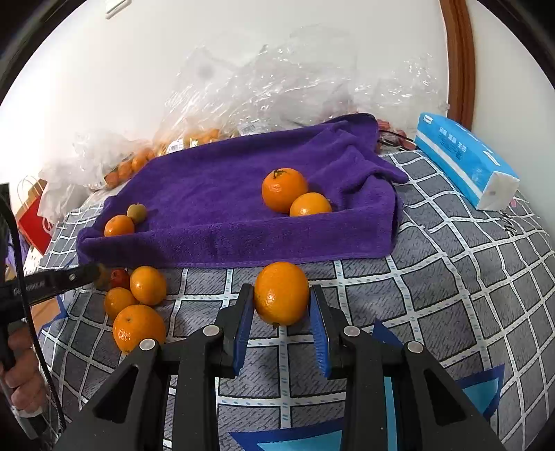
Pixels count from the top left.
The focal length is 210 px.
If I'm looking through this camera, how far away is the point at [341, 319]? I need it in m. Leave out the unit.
0.086
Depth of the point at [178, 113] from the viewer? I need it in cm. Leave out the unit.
34.2
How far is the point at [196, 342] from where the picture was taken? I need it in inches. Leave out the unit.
2.7
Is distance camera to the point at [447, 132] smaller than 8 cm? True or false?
false
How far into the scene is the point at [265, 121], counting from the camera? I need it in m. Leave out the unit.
0.309
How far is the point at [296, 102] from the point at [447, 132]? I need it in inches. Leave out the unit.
8.7
